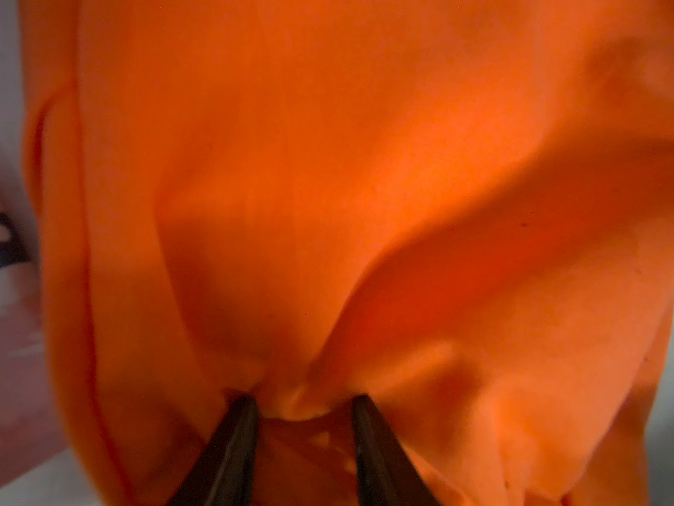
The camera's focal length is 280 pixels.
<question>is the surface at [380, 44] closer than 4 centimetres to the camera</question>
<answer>no</answer>
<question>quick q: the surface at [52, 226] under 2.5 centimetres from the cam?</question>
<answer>no</answer>
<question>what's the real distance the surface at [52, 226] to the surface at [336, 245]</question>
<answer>7.3 centimetres</answer>
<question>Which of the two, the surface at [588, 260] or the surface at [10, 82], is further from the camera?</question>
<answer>the surface at [588, 260]</answer>
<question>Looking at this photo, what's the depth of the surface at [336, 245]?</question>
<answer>8.3 centimetres</answer>
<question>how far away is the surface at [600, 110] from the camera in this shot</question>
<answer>9.5 centimetres</answer>
